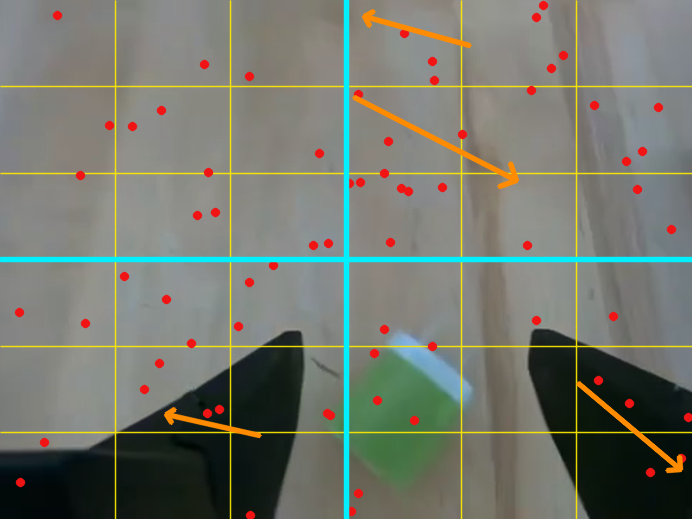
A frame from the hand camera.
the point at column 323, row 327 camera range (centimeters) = 16.0
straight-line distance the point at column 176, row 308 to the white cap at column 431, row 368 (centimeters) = 8.9
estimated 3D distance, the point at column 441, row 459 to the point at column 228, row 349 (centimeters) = 7.8
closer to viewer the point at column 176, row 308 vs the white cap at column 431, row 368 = white cap at column 431, row 368
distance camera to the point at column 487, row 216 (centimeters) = 17.8
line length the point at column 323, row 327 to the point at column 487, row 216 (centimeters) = 7.6
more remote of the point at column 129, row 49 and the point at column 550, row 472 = point at column 129, row 49
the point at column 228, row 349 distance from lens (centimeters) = 15.7
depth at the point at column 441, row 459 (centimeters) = 14.6
